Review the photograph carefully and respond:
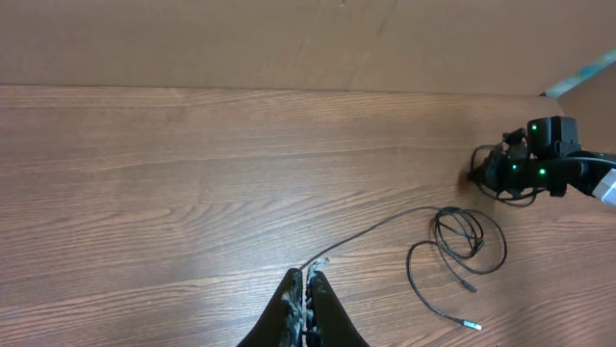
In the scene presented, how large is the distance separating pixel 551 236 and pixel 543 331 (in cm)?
23.0

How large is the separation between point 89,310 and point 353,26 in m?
0.633

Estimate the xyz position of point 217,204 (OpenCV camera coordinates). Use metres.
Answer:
(-0.165, 0.055, 0.560)

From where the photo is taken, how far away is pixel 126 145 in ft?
1.835

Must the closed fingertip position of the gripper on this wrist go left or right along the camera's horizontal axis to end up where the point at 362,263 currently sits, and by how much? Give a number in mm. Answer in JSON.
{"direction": "right", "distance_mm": 101}

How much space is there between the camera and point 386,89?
2.577ft

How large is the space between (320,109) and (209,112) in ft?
0.799

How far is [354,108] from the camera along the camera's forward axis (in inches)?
29.20

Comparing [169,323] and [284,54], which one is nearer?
[169,323]

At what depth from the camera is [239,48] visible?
576mm

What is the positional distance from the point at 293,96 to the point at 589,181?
1.816 feet

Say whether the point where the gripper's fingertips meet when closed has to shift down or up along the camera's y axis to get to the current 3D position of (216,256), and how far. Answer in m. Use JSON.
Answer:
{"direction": "down", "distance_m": 0.105}

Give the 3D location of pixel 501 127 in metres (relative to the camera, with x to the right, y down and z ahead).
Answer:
(0.534, -0.128, 0.860)

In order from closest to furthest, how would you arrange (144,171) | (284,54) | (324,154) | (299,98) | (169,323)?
(169,323)
(144,171)
(284,54)
(324,154)
(299,98)

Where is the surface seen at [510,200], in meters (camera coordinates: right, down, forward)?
(0.465, 0.060, 0.717)

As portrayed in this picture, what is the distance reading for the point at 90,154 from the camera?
535mm

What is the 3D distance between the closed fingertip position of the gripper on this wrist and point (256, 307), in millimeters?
459

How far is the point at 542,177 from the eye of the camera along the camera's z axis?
21.77 inches

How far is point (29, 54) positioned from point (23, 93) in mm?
83

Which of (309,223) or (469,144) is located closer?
(309,223)

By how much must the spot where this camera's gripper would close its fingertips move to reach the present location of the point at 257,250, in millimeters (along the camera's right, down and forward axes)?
(-89, 99, 451)

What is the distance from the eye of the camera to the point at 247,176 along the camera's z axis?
1.962ft

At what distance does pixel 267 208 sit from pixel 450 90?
605 millimetres

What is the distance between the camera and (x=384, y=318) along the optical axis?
558 millimetres

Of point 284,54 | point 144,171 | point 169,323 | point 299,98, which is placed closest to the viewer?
point 169,323

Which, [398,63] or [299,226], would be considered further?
[398,63]

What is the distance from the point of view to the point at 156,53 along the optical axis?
549 millimetres
